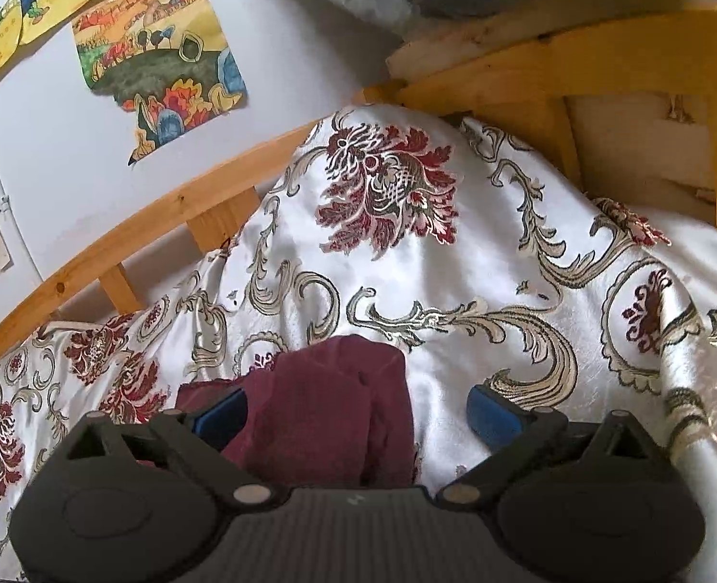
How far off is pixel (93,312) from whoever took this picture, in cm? 51.5
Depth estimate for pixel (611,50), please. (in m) 0.150
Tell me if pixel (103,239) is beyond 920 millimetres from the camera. nope
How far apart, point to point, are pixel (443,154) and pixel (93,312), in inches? 24.3
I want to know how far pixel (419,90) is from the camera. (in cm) 42.6
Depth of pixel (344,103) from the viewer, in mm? 564
